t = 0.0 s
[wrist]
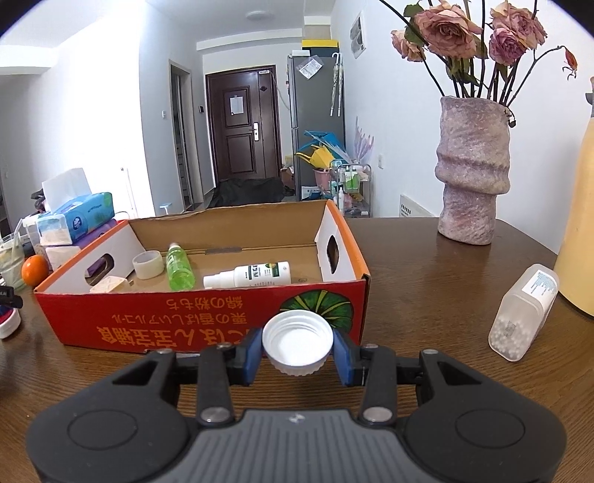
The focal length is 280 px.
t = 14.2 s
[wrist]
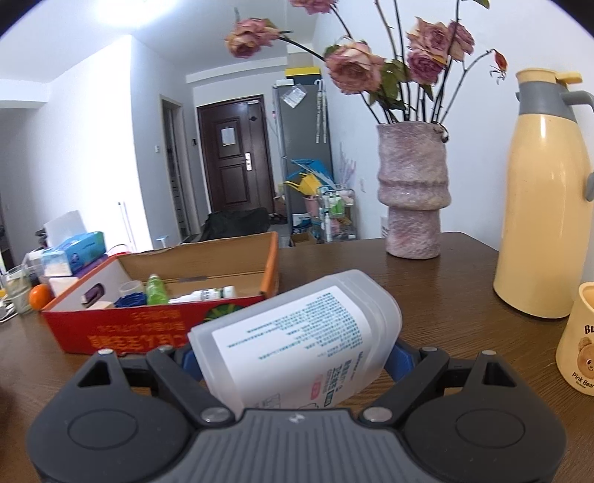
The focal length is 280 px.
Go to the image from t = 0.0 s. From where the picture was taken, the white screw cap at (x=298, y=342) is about 13.7 cm away.
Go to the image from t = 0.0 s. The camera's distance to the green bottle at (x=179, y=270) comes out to 30.2 cm.
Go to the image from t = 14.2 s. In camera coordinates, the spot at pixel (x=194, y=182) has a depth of 403.1 cm.
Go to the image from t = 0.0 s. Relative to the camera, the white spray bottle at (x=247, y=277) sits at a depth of 29.3 cm.
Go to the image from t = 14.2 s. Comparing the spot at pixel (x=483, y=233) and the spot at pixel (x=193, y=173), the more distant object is the spot at pixel (x=193, y=173).
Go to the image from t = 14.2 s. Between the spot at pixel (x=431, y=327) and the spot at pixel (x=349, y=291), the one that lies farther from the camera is the spot at pixel (x=431, y=327).
